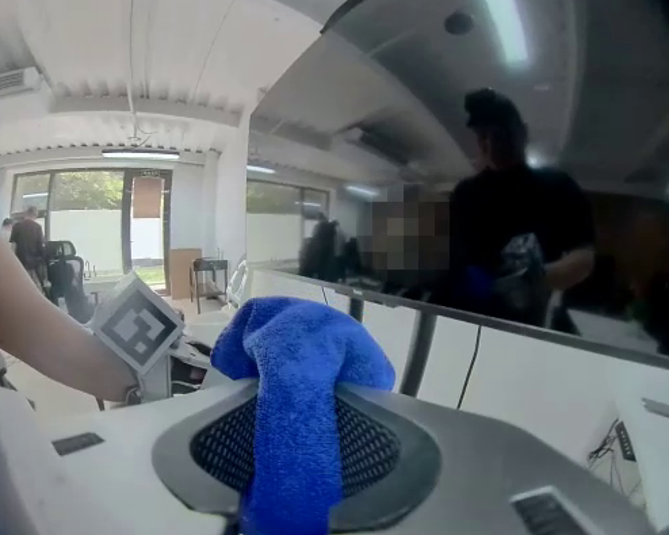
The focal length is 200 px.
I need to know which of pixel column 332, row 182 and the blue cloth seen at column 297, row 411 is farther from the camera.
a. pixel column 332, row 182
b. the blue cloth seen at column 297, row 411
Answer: a
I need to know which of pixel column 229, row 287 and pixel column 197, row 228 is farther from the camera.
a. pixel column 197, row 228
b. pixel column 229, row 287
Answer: a
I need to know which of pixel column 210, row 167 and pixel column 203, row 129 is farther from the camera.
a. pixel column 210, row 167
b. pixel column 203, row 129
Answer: a
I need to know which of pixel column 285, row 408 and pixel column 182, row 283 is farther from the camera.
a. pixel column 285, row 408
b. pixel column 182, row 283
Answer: b
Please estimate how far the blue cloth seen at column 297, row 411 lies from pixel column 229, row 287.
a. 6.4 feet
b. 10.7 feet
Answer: a
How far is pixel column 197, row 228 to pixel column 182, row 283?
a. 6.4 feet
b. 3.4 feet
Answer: b
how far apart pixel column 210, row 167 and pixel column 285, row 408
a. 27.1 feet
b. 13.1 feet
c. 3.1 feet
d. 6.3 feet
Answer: b
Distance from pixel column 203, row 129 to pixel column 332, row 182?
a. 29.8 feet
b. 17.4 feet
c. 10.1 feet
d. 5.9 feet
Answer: c
